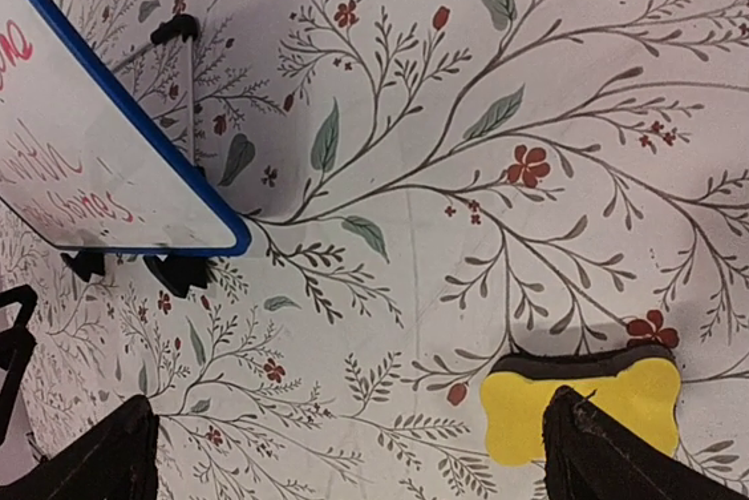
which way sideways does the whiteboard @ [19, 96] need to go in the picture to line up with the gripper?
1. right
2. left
1
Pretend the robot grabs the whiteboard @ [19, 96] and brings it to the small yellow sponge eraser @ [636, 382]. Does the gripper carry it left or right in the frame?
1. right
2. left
1
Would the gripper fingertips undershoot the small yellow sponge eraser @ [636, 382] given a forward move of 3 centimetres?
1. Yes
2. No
2
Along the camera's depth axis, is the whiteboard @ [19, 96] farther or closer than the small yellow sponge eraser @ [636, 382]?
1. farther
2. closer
1
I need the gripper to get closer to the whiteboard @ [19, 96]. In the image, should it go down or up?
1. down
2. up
2
